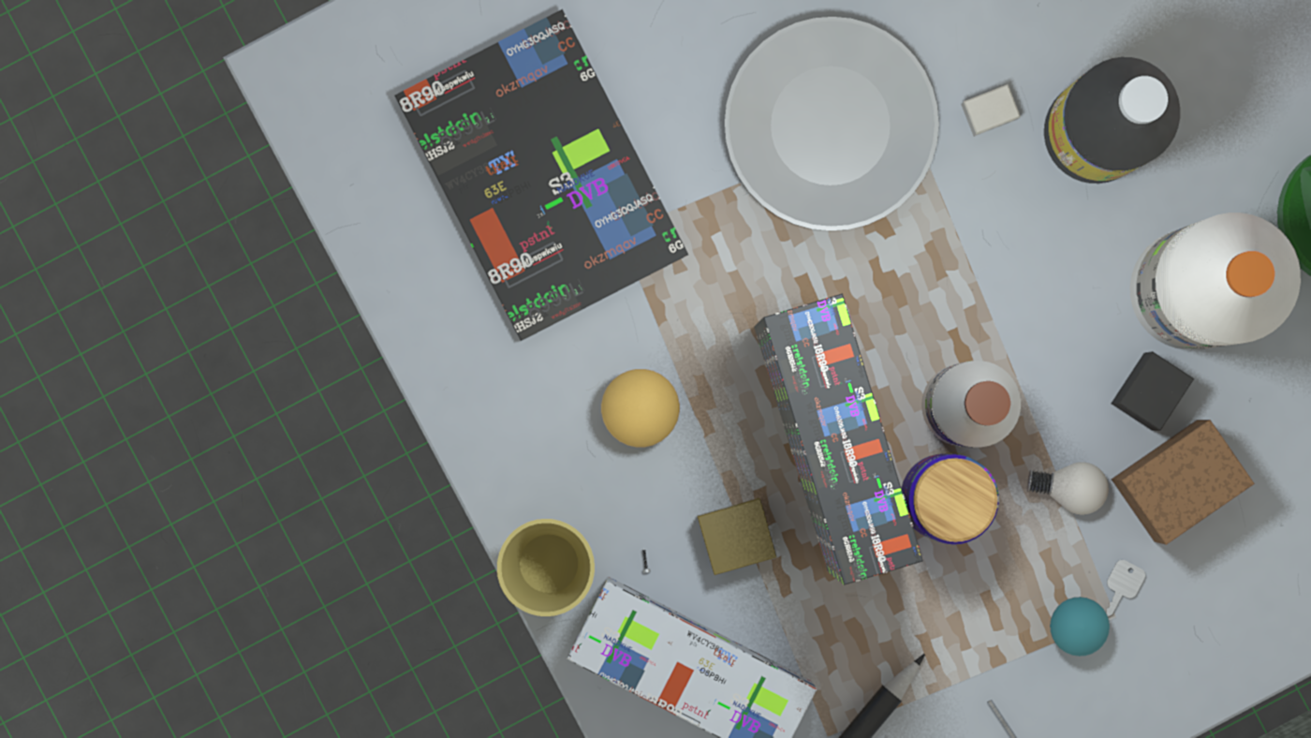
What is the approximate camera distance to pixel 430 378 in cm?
301.4

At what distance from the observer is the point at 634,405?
2957 millimetres

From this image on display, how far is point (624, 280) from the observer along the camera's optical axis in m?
3.000

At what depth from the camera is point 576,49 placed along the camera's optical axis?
300.3cm

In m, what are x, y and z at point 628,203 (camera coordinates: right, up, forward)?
(-0.019, 0.120, 3.001)

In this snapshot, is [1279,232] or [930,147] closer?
[1279,232]

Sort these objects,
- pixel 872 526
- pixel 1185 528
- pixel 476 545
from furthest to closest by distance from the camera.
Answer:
1. pixel 476 545
2. pixel 1185 528
3. pixel 872 526

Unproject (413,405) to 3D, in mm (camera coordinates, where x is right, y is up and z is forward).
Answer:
(-176, -27, 3013)

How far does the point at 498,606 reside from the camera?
3913mm

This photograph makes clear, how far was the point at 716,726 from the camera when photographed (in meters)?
2.916

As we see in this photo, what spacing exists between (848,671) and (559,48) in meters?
0.498

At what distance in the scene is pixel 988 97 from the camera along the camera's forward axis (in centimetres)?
298.8

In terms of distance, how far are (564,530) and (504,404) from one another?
0.389ft

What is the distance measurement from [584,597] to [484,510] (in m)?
0.096

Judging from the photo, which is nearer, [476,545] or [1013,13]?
[1013,13]

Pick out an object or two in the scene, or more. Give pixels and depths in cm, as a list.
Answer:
- cup (545, 567): 300.8 cm
- jar (950, 498): 287.8 cm

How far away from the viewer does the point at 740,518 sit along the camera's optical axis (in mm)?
2973

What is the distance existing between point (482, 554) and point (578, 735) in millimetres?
193
